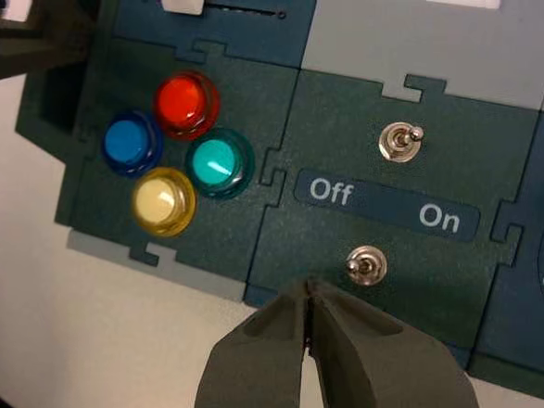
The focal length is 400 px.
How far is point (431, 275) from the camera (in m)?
0.164
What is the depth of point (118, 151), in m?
0.188
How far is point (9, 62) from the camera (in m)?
0.157
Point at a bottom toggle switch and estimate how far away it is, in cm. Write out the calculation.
Location: (365, 265)
Opposite edges: (345, 266), (387, 266)
Apparent size = 387 - 345 = 42 px
Actual size ~ 1.8 cm
Distance from the camera = focal length * actual size / apparent size = 400 * 1.8 / 42 = 17.1 cm
